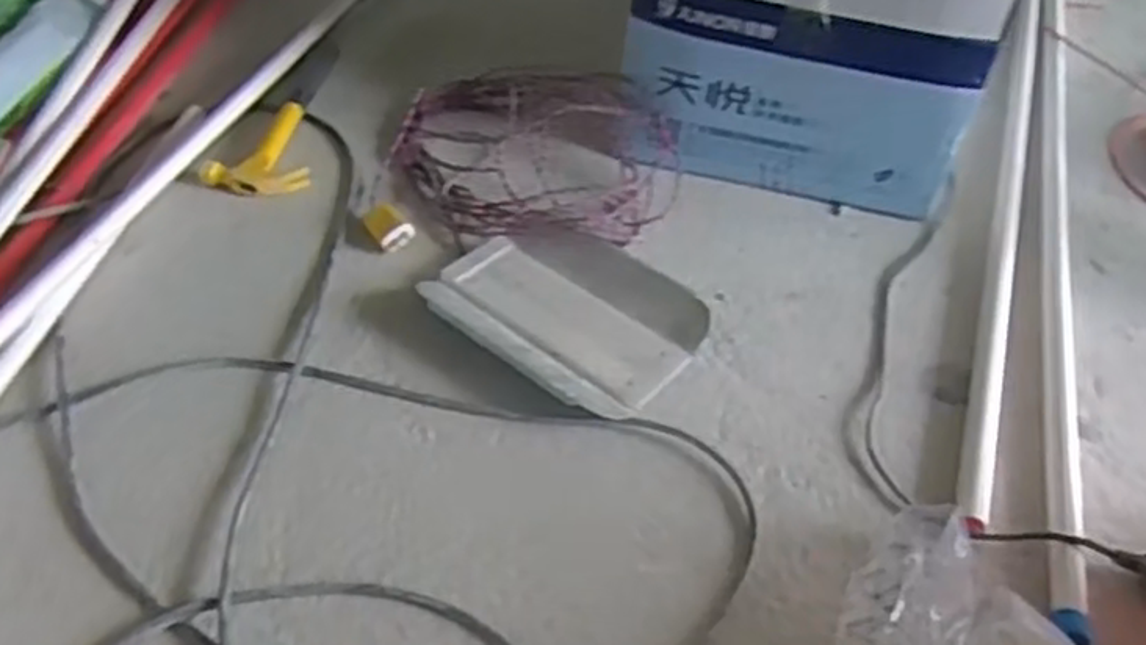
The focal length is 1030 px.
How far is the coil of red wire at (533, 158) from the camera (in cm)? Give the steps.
Opposite edges: (389, 151), (680, 162)
Real size ≈ 30.7 cm
Apparent size = sqrt((680 - 389)^2 + (162 - 151)^2) = 291 px
Distance = focal length * real size / apparent size = 1030 * 30.7 / 291 = 108.7 cm
